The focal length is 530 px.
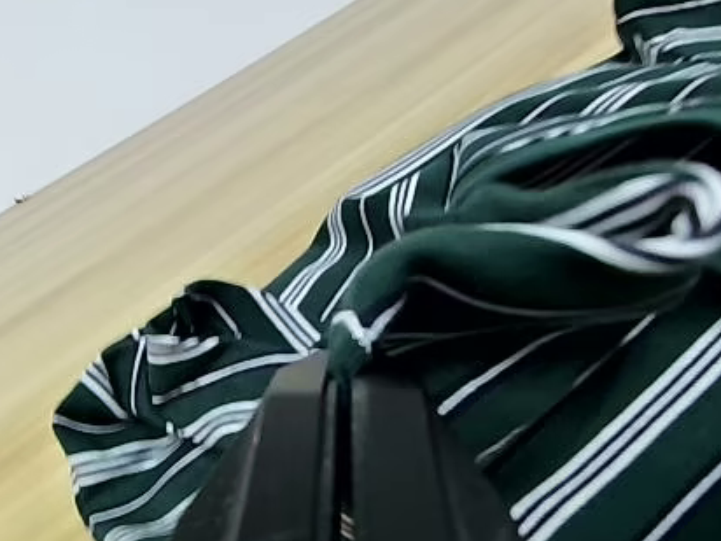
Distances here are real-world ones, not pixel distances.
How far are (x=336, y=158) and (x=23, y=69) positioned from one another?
463mm

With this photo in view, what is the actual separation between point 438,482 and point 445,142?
0.18 m

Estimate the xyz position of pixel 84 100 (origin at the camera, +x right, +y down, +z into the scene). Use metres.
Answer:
(-0.335, -0.205, 0.645)

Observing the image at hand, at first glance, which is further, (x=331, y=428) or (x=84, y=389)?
(x=84, y=389)

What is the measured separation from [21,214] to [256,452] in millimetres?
587

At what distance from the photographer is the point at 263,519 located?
0.193 feet

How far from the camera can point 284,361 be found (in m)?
0.16

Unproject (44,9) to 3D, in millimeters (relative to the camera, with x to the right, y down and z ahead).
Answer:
(-353, -290, 599)

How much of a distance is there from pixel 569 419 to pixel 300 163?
0.30 m

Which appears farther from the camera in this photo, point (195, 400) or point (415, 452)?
point (195, 400)

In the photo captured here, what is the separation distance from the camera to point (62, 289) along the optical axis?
1.151 feet

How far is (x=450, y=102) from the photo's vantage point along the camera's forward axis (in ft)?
1.18

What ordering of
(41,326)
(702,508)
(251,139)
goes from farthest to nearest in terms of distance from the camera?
(251,139) > (41,326) > (702,508)

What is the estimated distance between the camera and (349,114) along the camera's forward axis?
418 millimetres

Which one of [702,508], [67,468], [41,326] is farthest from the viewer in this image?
[41,326]

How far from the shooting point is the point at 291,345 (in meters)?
0.17

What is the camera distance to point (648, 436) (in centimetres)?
10.8

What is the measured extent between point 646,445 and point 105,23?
716mm

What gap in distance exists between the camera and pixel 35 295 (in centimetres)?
35.8

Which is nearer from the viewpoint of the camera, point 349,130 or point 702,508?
point 702,508

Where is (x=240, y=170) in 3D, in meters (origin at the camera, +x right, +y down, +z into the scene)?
(-0.093, -0.077, 0.412)

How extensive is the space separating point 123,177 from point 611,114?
0.47 m

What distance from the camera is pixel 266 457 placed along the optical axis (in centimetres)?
6.6
